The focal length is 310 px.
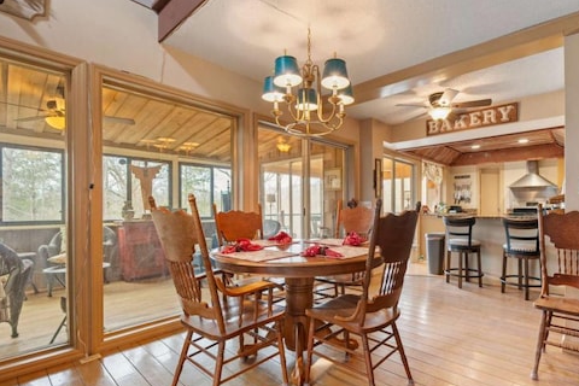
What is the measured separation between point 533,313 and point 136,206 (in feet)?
12.9

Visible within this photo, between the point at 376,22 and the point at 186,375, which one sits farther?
the point at 376,22

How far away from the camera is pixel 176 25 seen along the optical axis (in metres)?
2.64

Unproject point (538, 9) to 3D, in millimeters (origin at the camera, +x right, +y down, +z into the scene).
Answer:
(1813, -1326, 2150)

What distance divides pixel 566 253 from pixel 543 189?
6.49 metres

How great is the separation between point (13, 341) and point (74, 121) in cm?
157

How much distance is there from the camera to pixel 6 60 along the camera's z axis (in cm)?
234

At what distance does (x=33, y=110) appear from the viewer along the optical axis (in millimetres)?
2469

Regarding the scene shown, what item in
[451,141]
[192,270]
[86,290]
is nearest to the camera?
[192,270]

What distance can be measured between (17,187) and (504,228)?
4754 millimetres

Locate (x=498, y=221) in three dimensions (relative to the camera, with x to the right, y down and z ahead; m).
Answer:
(2.88, 0.39, 3.92)

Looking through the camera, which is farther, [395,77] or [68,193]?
[395,77]

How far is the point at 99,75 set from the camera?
2567mm

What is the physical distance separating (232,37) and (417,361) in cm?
296

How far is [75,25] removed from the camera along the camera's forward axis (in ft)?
8.17

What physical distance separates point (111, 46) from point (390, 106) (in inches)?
130

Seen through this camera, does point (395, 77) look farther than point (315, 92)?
Yes

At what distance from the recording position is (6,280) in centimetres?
231

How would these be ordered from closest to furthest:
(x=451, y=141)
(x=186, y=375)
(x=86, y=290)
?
(x=186, y=375) < (x=86, y=290) < (x=451, y=141)

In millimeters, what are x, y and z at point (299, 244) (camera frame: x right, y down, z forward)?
(100, 417, 2461)

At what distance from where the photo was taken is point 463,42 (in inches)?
105

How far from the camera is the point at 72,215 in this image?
244 centimetres

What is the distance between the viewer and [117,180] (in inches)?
111
